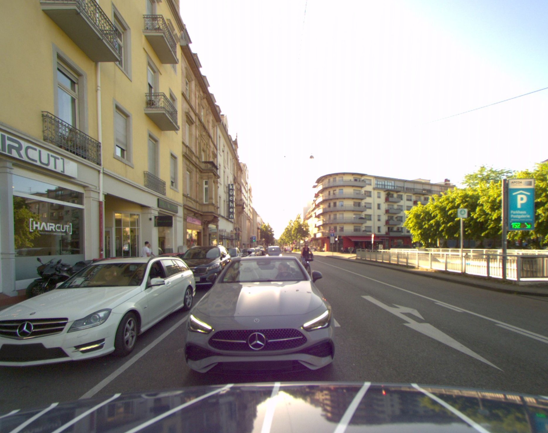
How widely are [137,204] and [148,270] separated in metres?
9.05

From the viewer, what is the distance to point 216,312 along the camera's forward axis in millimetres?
3234

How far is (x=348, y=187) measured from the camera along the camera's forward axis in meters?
62.0

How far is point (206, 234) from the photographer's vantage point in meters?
25.7

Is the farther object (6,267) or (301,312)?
(6,267)

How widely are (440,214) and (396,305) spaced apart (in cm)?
2731

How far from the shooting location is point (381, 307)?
22.3ft

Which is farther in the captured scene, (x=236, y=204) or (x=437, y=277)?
(x=236, y=204)

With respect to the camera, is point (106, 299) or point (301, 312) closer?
point (301, 312)

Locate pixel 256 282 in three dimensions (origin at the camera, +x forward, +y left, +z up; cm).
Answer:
(601, 40, -154)

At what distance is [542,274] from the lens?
30.3ft

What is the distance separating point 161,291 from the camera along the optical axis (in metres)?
4.94

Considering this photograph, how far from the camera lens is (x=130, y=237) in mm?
15723

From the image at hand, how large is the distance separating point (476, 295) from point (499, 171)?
46.2m

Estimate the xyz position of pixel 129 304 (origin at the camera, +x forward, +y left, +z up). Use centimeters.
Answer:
(413, 230, -141)

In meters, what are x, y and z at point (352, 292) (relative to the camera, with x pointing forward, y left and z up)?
(9.10, -2.78, -2.68)

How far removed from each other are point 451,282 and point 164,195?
15.5 metres

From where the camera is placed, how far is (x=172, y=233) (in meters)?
18.1

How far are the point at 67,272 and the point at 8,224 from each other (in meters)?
1.77

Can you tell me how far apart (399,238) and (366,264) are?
51243 mm

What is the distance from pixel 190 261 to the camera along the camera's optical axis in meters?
11.5

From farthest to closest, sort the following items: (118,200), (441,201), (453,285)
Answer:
1. (441,201)
2. (118,200)
3. (453,285)

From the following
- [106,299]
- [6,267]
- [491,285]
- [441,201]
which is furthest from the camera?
[441,201]
